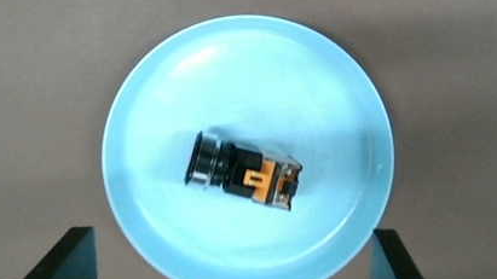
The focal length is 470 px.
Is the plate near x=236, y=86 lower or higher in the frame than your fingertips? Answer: Higher.
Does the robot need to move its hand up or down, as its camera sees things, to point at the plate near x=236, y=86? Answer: Up.
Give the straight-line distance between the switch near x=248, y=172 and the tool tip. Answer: 4.5 inches.
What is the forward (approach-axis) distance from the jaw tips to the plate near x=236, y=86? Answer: 5.7 inches.
